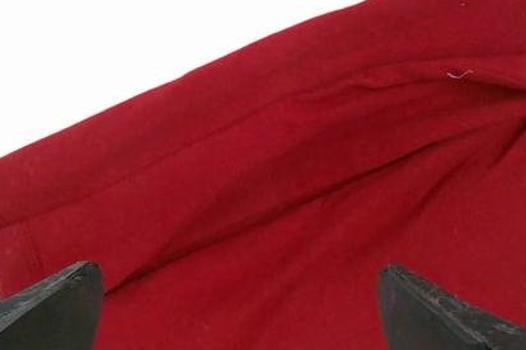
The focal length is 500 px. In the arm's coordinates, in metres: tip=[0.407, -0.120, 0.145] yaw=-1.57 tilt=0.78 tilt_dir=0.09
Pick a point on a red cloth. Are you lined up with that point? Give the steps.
Red cloth: pixel (456, 127)
Where the gripper would land if it went straight down: (269, 220)
Offset right in the picture ≈ 0.094 m
Offset up in the picture ≈ 0.048 m
Picture right, in the arm's axes = (cos(yaw), sin(yaw)) = (cos(-1.57), sin(-1.57)) = (0.001, -1.000)
Picture up, in the arm's axes = (-sin(yaw), cos(yaw)) = (1.000, 0.001)
Move = offset right * picture right + offset up * picture up = 0.094 * (0.001, -1.000) + 0.048 * (1.000, 0.001) = (0.048, -0.094) m
Target = tip + move = (0.407, -0.120) + (0.048, -0.094) = (0.455, -0.214) m
Length of the move = sqrt(0.048^2 + (-0.094)^2) = 0.106 m
Lined up (within 0.02 m)? 0.106 >= 0.02, so no
